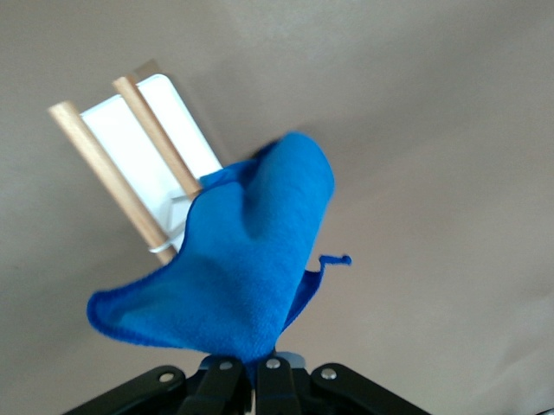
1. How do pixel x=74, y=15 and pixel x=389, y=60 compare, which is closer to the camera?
pixel x=74, y=15
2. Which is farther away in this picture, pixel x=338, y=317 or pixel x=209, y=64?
pixel x=338, y=317
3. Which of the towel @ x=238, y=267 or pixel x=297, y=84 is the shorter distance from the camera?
towel @ x=238, y=267
